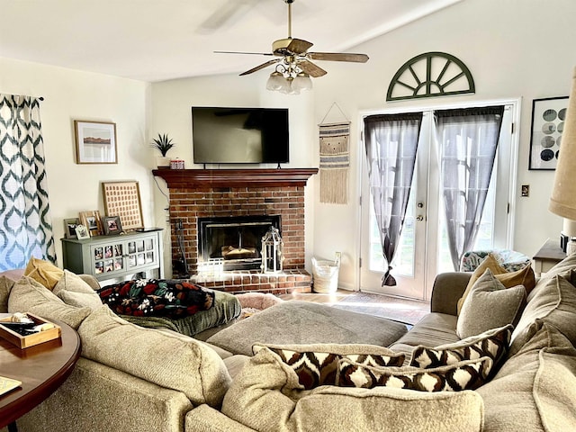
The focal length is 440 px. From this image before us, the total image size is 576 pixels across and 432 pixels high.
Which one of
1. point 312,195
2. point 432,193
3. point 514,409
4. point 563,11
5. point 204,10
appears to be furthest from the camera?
point 312,195

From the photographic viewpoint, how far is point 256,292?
16.1 ft

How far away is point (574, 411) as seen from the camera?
104 cm

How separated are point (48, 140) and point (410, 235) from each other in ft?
12.1

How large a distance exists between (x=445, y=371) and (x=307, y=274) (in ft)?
12.6

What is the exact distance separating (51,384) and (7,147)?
10.1ft

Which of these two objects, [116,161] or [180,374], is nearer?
[180,374]

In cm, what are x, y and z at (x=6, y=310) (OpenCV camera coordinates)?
(-134, 45, 207)

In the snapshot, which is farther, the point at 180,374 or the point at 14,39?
the point at 14,39

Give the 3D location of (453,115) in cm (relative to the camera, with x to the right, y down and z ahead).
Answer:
(160, -97, 421)

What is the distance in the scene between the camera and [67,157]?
4172 millimetres

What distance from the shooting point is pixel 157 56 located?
12.8ft

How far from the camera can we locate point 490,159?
13.3 feet

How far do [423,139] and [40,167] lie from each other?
12.0ft

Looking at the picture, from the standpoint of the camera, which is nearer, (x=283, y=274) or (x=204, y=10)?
(x=204, y=10)

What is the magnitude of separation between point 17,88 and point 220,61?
5.97ft

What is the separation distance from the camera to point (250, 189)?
201 inches

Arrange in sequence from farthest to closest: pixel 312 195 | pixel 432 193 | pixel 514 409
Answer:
1. pixel 312 195
2. pixel 432 193
3. pixel 514 409

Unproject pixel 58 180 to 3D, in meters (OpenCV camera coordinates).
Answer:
(-2.17, -0.34, 4.13)

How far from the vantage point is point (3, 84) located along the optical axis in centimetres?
364

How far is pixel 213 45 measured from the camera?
3.81 m

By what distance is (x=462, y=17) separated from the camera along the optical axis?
4.08 meters

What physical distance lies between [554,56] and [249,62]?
2.80 m
